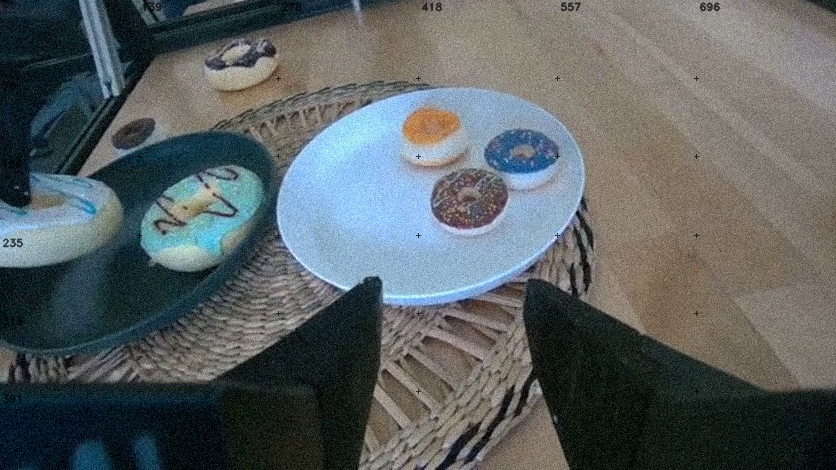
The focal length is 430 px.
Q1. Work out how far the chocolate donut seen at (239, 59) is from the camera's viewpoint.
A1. The chocolate donut seen at (239, 59) is at a depth of 457 millimeters.

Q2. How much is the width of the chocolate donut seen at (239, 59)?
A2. The chocolate donut seen at (239, 59) is approximately 80 millimeters in width.

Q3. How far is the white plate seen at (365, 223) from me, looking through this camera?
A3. The white plate seen at (365, 223) has a depth from the camera of 279 millimeters.

